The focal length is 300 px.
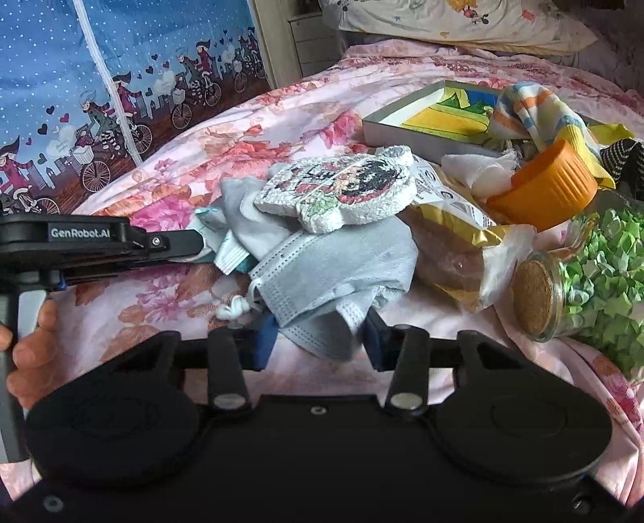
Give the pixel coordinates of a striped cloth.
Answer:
[535, 108]

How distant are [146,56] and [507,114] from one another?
1104 millimetres

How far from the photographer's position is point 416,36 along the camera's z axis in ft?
2.78

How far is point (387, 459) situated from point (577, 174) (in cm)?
20.6

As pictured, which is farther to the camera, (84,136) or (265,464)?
(84,136)

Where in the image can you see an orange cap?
(543, 189)

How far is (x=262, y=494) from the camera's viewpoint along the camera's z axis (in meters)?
0.04

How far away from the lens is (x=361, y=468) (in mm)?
42

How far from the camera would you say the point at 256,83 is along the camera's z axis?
4.282 feet

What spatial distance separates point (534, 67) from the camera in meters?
0.65

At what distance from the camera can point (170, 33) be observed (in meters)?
0.78

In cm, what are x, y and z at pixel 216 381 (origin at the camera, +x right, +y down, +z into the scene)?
(-2.6, 2.8, 6.6)

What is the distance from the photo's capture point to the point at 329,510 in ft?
0.11

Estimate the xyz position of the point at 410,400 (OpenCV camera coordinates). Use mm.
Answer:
(19, 30, 60)

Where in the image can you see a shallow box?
[426, 116]

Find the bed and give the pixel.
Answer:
[314,104]

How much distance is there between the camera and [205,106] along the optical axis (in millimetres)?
1055

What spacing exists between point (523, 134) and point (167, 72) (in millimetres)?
1135

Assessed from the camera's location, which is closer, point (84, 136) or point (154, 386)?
point (154, 386)

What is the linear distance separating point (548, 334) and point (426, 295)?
0.09 meters

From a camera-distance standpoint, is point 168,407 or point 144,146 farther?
point 144,146
